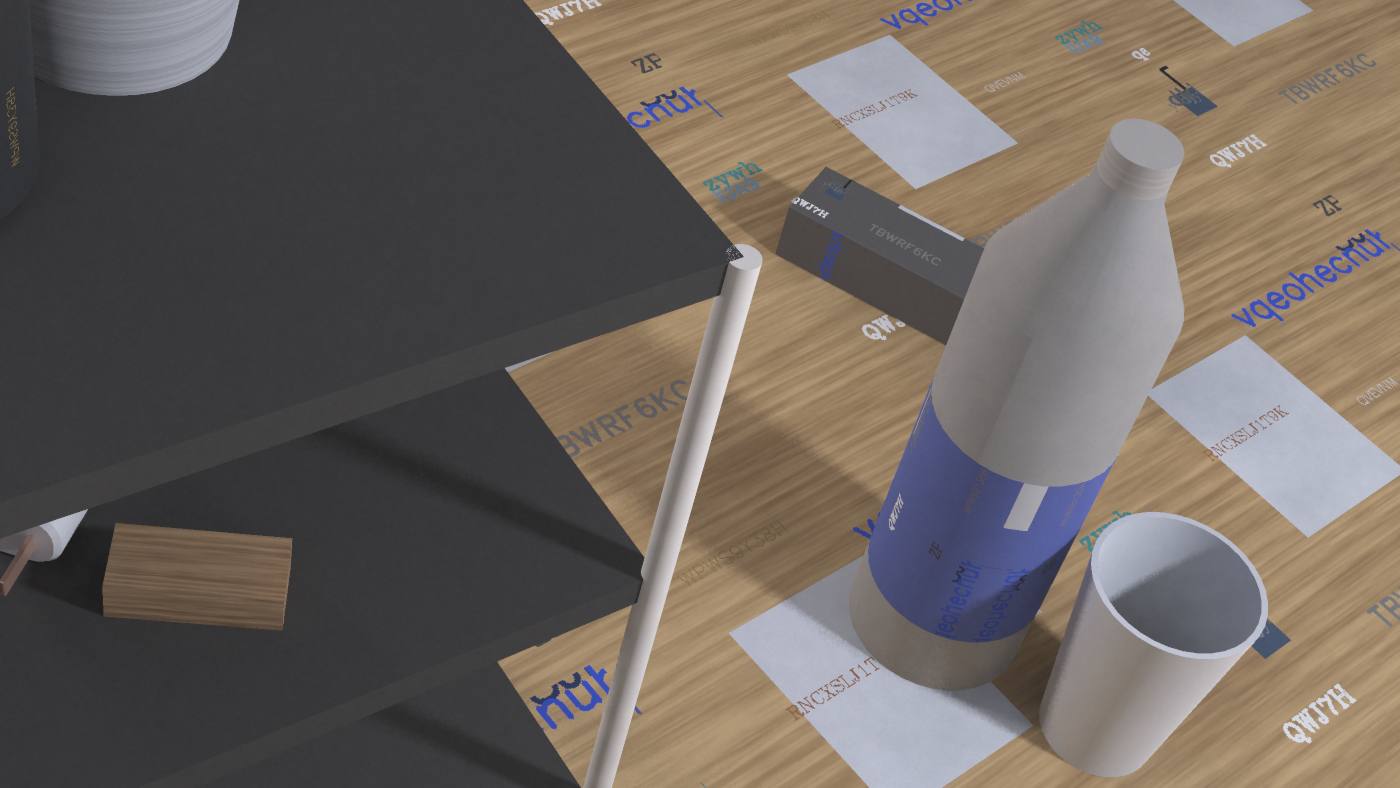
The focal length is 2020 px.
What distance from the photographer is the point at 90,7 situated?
503 mm

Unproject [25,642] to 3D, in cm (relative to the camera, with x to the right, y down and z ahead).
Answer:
(-19.1, 7.0, 57.3)

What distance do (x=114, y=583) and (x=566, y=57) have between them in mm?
197

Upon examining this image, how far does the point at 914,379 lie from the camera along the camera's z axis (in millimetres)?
1124

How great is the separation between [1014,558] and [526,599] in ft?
1.152

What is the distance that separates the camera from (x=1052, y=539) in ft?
2.968

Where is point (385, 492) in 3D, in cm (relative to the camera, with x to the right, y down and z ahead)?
(-9.8, 3.1, 63.3)

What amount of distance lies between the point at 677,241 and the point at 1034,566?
1.418 feet

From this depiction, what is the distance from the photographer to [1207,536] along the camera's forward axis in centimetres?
92.8

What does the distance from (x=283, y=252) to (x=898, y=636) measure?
0.527 m

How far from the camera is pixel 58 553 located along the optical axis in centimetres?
58.6

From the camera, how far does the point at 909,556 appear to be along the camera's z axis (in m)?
0.934

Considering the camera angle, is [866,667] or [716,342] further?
[866,667]

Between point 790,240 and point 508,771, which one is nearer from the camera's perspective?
point 508,771

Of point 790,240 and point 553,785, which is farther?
point 790,240

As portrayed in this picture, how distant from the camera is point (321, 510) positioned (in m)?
0.624

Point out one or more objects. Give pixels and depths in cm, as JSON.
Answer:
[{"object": "cup", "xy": [1131, 674], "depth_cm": 89.5}]

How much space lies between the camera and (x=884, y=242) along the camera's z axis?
3.737 ft
